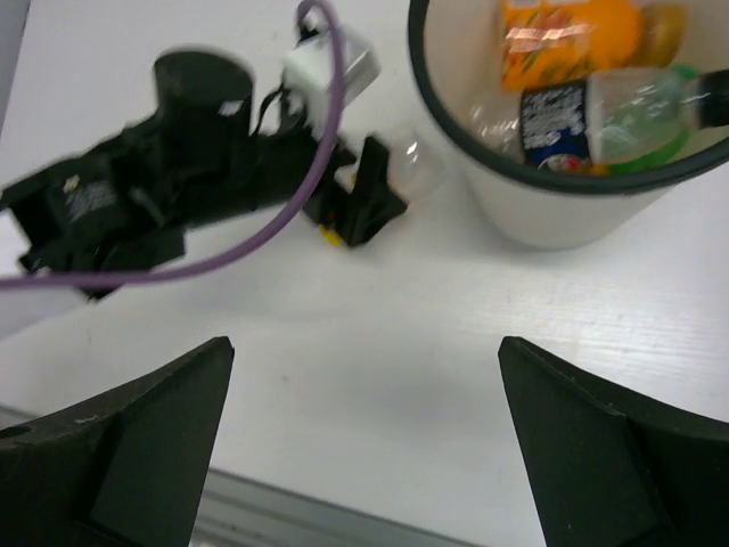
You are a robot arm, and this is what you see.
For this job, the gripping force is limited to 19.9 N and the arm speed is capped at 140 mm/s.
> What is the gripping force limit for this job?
The gripping force is limited to 19.9 N.
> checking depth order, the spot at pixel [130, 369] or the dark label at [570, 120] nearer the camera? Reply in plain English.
Looks like the dark label at [570, 120].
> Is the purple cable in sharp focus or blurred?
Blurred
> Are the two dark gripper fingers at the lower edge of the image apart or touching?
Apart
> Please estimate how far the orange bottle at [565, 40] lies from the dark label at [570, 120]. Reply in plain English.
I'd say 6 centimeters.
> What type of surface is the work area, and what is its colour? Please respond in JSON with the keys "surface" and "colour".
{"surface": "flat tabletop", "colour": "white"}
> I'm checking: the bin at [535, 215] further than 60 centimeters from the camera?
no
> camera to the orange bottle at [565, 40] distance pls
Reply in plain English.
Close to 28 centimeters.
